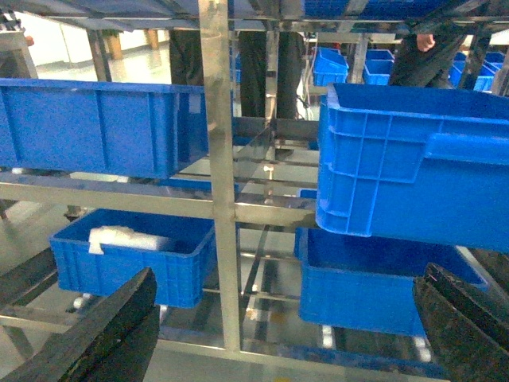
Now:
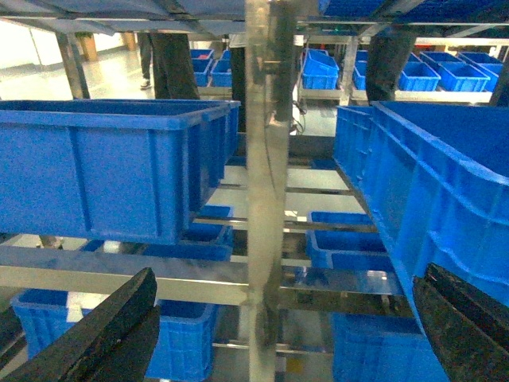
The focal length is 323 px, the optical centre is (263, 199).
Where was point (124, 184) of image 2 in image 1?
[131, 132]
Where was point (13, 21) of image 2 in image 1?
[54, 21]
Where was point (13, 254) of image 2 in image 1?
[54, 181]
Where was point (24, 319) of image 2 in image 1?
[56, 251]
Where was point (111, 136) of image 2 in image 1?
[123, 97]
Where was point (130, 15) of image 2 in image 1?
[144, 14]
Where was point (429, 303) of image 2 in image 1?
on the gripper
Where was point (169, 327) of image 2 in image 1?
[167, 260]
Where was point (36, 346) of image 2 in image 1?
[65, 274]
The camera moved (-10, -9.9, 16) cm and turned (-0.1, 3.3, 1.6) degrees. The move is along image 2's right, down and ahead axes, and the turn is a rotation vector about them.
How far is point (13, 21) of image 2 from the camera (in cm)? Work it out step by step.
In image 1: (54, 21)
Lens distortion: small
Corrected for the turn = (54, 21) rotated by (0.1, -3.3, -1.6) degrees = (21, 19)
Shift in x = 21 - 13 = 8 px, too small to triangulate
Depth ≈ 80.7 cm
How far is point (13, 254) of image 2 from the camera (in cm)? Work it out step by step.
In image 1: (54, 181)
Lens distortion: small
Corrected for the turn = (54, 181) rotated by (0.1, -3.3, -1.6) degrees = (26, 186)
Shift in y = 186 - 254 = -68 px
Pixels from centre = 186 - 199 = -13 px
Depth = (focal length × move down - pixels from centre × move ahead) / shift = (323 × (-9.9) - (-13) × 16) / (-68) = (-3197.7 - (-208)) / (-68) = -2989.7 / (-68) = 44.0 cm
